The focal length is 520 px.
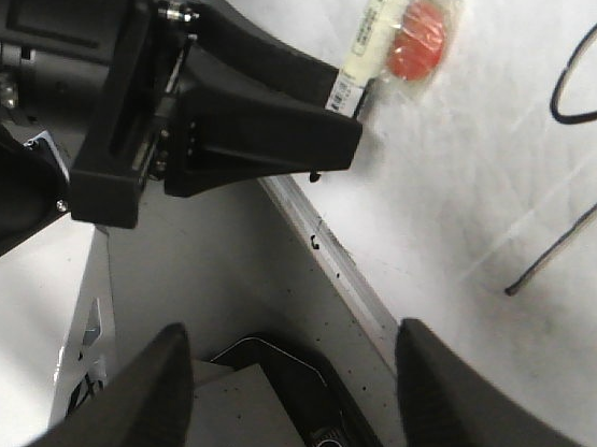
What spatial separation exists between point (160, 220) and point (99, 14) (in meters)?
1.248

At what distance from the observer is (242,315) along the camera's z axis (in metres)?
1.258

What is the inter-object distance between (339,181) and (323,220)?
27 millimetres

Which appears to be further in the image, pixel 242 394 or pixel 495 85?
pixel 242 394

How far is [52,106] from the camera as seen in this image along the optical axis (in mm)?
179

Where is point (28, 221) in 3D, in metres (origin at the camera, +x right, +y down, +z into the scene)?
(-0.215, -0.001, 0.420)

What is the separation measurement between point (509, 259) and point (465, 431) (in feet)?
0.474

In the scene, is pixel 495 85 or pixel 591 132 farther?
pixel 495 85

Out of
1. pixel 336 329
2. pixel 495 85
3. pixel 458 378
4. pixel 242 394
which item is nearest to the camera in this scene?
pixel 458 378

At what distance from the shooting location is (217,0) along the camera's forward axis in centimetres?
22.1

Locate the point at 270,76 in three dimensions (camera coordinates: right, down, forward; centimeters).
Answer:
(-1.2, -6.4, 23.0)

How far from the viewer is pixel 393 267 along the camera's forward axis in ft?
0.815

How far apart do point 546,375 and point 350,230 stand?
0.351 feet

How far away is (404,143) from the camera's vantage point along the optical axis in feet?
0.748

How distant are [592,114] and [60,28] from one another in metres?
0.172

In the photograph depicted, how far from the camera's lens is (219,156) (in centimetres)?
19.8

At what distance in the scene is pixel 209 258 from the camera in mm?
1314

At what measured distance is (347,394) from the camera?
1113 mm

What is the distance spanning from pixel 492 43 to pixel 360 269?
12.1 cm

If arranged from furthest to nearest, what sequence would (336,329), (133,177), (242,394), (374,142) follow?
(336,329)
(242,394)
(374,142)
(133,177)

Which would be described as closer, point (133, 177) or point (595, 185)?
point (133, 177)

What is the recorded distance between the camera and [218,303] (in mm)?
1283

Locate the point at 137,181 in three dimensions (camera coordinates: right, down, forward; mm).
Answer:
(-46, -12, 150)
